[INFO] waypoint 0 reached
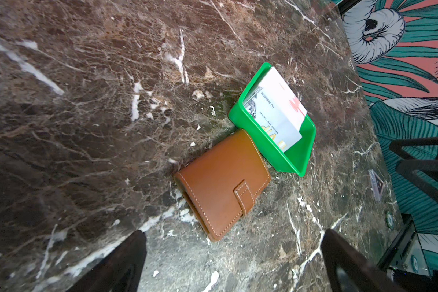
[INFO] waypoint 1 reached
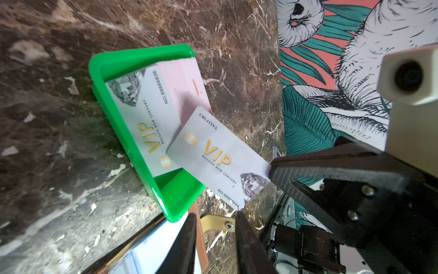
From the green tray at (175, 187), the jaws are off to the right as seen in the photo.
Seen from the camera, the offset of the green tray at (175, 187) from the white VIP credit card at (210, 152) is 3.9 cm left, 4.1 cm down and 4.1 cm forward.
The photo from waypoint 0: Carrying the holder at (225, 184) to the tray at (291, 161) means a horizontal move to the right in the frame.
